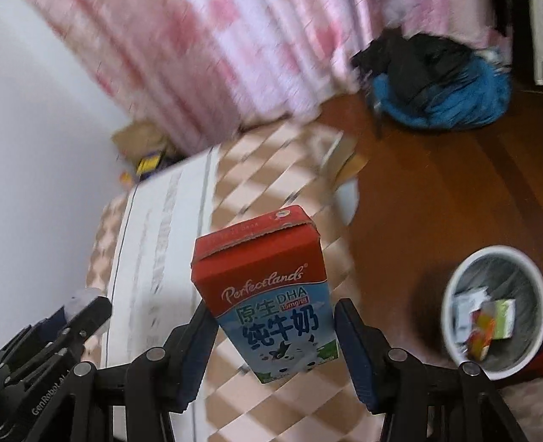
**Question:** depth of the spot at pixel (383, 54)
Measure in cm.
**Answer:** 77.2

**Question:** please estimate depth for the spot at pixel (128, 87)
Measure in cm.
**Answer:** 74.1

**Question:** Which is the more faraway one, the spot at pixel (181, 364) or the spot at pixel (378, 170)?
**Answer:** spot at pixel (378, 170)

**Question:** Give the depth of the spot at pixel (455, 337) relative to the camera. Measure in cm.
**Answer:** 40.6

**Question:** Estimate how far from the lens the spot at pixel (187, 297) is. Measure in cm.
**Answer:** 36.9

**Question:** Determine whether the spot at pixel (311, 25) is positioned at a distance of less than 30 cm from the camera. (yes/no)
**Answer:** no

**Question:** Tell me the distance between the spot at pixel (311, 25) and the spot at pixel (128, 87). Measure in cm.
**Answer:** 72.1

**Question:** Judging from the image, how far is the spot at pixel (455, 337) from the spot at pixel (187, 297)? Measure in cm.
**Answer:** 52.5

